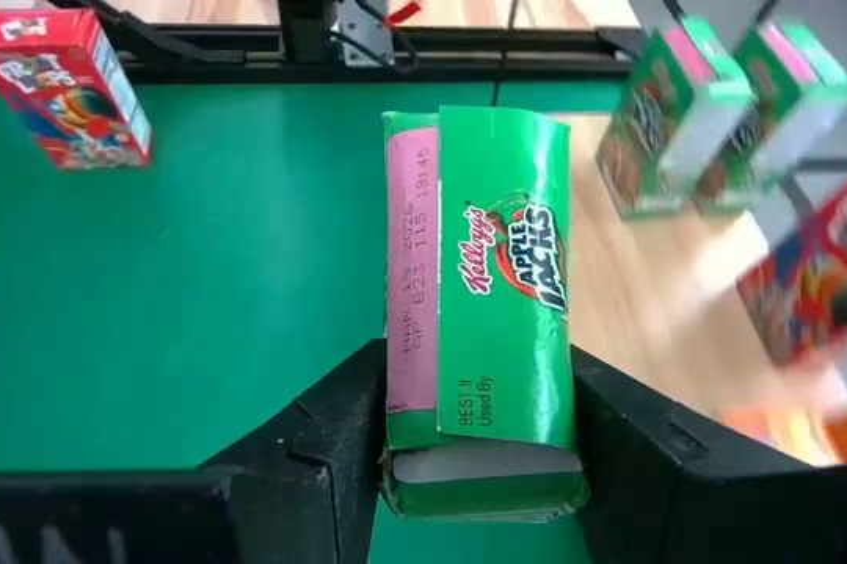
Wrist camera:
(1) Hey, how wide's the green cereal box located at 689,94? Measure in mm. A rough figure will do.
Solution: Roughly 78 millimetres.
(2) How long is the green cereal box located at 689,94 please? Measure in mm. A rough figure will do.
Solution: Estimated 127 millimetres.
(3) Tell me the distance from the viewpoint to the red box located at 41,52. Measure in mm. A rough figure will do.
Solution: 346 millimetres.
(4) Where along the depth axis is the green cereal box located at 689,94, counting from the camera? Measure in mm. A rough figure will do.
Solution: 306 millimetres, roughly.
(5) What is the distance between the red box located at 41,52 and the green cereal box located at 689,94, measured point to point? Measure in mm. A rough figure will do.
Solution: That's roughly 425 millimetres.
